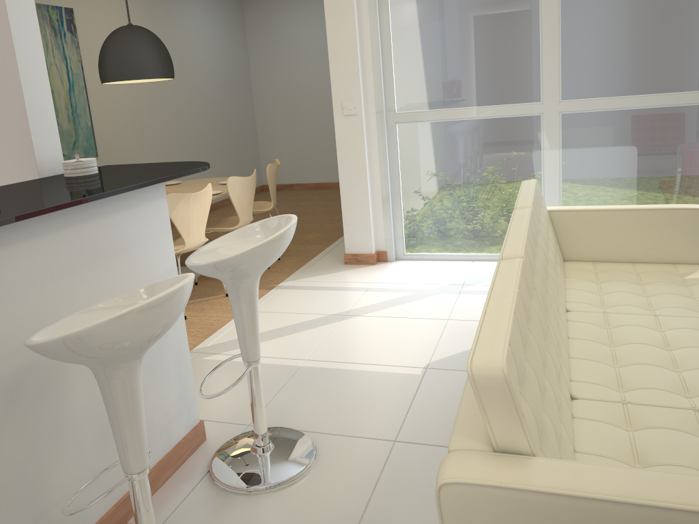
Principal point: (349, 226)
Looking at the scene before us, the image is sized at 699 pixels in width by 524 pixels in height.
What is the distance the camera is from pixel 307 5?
30.1 feet

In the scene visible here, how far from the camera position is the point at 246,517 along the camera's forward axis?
2182 mm

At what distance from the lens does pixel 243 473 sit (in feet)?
7.80

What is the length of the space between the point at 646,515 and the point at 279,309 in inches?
135

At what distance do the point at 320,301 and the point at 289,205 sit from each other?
4215mm

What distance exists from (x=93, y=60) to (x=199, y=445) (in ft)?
16.6

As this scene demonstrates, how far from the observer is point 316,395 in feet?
9.94

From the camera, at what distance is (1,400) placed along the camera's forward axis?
1.73 metres

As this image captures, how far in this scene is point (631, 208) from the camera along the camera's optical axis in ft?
10.6

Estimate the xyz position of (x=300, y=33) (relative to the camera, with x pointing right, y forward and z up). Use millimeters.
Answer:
(-762, 9306, 2967)

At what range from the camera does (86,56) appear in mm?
6305

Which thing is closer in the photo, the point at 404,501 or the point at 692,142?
the point at 404,501

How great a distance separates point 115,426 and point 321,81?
819 centimetres

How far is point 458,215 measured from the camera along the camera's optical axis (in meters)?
5.07

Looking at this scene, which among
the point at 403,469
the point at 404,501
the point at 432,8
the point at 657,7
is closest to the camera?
the point at 404,501

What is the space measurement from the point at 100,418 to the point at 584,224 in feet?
8.41

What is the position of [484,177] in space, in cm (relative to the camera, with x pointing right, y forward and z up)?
(111, 493, 40)

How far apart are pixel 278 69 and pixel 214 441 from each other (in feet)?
25.2

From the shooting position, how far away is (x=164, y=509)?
226 centimetres

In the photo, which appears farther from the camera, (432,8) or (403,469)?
(432,8)

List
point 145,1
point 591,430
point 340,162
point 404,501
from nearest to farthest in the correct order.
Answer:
point 591,430, point 404,501, point 340,162, point 145,1

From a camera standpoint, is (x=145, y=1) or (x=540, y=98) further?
(x=145, y=1)

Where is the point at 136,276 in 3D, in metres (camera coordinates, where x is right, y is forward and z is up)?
(-0.81, 2.29, -0.19)
